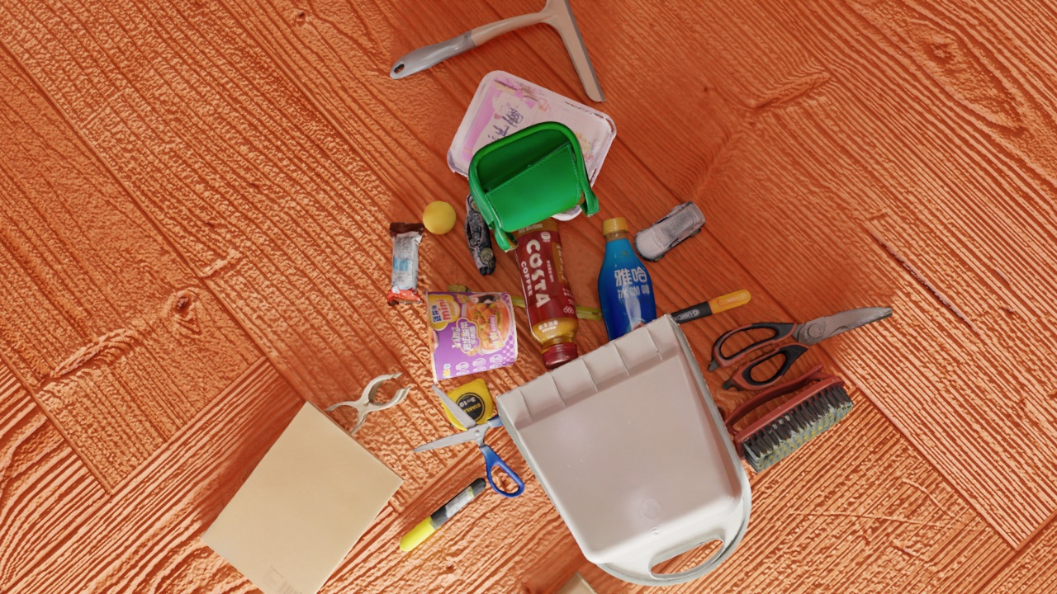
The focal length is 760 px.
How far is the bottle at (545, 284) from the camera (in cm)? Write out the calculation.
Edge pixels: (534, 224), (561, 364)
True span across the view: about 16.6 cm
Span in the image = sqrt((561 - 534)^2 + (364 - 224)^2) = 143 px
Depth = focal length * true span / span in the image = 760 * 16.6 / 143 = 88.2 cm
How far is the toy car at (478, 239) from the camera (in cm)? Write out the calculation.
Edge pixels: (468, 194), (488, 275)
True span across the view: about 10.0 cm
Span in the image = sqrt((488 - 468)^2 + (275 - 194)^2) = 83 px
Depth = focal length * true span / span in the image = 760 * 10.0 / 83 = 91.6 cm
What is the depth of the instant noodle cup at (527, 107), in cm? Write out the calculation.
Edge pixels: (464, 115), (599, 172)
True span across the view: about 17.6 cm
Span in the image = sqrt((599 - 464)^2 + (172 - 115)^2) = 147 px
Depth = focal length * true span / span in the image = 760 * 17.6 / 147 = 91.0 cm
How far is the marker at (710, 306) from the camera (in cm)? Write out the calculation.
Edge pixels: (673, 320), (750, 294)
True span across the view: about 9.6 cm
Span in the image = sqrt((750 - 673)^2 + (320 - 294)^2) = 81 px
Depth = focal length * true span / span in the image = 760 * 9.6 / 81 = 90.1 cm
